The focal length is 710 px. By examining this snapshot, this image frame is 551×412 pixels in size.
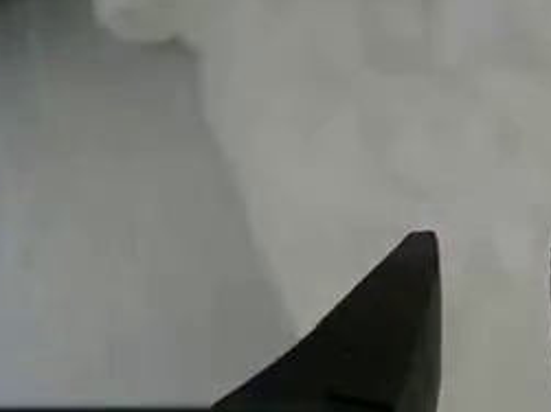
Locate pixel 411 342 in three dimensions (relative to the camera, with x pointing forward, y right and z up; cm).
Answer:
(6.9, 1.3, -1.3)

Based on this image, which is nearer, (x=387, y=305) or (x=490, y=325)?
(x=387, y=305)

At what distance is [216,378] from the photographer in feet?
0.715

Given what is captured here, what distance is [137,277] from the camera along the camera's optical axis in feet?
0.757

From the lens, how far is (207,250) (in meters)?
0.224

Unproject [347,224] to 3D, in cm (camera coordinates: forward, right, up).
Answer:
(20.4, 2.1, -0.5)

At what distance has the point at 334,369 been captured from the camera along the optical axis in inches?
2.58

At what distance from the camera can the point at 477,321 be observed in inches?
7.51

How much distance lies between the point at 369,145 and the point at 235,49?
0.051 meters

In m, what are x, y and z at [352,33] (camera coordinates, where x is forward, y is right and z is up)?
(0.208, 0.023, 0.051)

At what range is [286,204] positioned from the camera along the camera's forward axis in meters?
0.211

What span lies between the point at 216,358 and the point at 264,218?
43 mm

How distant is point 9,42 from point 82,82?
32 millimetres

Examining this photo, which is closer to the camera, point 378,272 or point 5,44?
point 378,272

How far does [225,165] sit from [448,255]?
0.247 ft

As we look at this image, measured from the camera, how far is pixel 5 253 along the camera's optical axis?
0.247 m

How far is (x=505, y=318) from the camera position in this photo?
0.188m

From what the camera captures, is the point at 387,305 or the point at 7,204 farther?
the point at 7,204

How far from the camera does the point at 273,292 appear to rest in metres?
0.216

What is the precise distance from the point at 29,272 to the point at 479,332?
0.141m

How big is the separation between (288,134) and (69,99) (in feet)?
0.260
